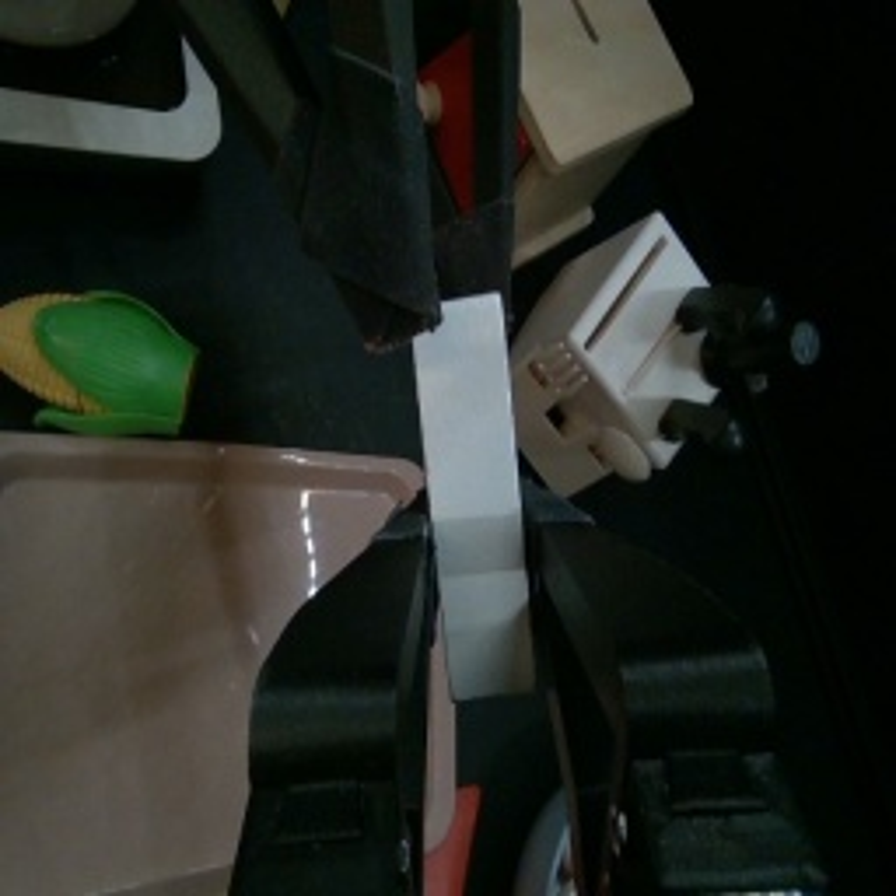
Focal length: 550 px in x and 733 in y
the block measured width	0.7 in.
